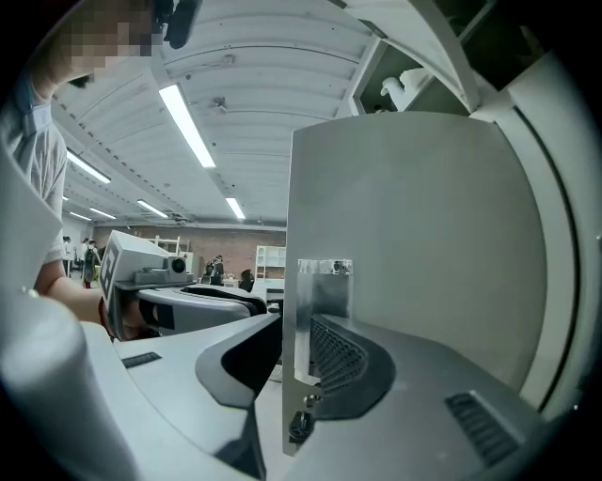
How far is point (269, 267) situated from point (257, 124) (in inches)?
149.35

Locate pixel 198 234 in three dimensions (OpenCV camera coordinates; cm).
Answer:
(-338.3, -43.0, 430.7)

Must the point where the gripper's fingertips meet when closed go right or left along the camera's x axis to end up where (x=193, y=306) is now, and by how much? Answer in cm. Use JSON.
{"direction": "left", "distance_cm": 6.4}

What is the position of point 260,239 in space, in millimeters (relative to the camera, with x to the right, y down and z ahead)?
(-1217, -256, 4612)

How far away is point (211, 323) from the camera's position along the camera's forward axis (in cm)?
8.1

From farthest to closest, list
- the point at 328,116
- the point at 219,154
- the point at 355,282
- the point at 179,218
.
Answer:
the point at 179,218 > the point at 219,154 > the point at 328,116 > the point at 355,282

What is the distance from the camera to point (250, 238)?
4563 millimetres

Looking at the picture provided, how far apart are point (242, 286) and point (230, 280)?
2540 mm

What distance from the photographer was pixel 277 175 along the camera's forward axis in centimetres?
245.1

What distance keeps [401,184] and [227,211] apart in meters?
4.598

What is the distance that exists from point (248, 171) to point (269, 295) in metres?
3.430

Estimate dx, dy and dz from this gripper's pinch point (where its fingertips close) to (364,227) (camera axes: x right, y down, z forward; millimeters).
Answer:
(61, -68, 1)

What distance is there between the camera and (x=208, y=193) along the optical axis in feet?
9.665

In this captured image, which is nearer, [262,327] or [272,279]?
[262,327]

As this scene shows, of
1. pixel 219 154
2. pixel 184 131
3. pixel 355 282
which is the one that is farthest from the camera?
pixel 219 154

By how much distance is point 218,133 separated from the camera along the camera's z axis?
4.784 feet

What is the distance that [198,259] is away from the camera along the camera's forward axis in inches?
165.52

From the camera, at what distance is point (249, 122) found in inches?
53.40

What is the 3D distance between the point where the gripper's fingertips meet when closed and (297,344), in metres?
0.035

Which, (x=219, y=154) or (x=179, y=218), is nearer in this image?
(x=219, y=154)

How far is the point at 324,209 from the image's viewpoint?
12.1 cm

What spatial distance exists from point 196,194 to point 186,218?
5.282 ft

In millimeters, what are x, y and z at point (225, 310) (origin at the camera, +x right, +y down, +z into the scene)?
(-48, 43, 85)

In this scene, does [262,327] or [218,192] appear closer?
[262,327]

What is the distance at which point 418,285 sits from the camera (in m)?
0.084

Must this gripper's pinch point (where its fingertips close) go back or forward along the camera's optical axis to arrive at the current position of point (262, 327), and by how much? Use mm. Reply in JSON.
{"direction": "back", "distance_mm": 26}

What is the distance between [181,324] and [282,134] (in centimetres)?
213.2
